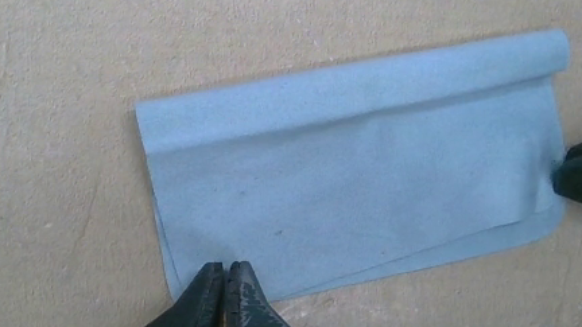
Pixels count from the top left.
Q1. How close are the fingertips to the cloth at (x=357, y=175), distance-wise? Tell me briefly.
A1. Distance from the fingertips to the cloth at (x=357, y=175): 0.050 meters.

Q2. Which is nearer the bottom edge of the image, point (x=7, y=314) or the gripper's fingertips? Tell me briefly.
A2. Point (x=7, y=314) is nearer the bottom of the image than the gripper's fingertips.

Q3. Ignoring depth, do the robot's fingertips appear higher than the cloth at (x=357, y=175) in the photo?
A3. No.

